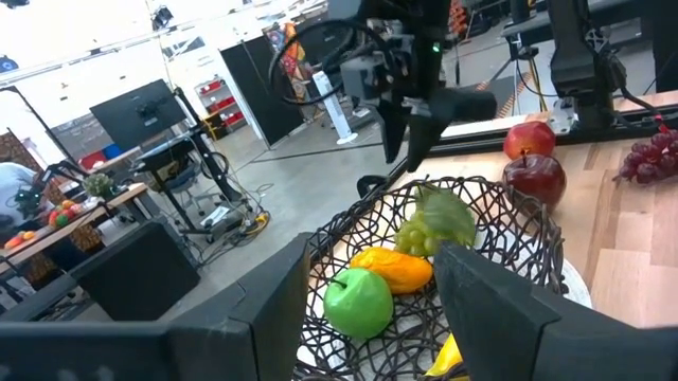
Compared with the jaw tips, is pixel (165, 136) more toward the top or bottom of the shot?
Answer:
Pixel (165, 136) is closer to the top edge than the jaw tips.
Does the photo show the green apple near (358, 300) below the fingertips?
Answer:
Yes.
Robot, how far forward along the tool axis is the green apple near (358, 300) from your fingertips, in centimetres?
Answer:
22.2 cm along the approach axis.
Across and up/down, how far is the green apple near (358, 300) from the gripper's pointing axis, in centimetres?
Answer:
Move 0.7 cm right and 18.6 cm down.
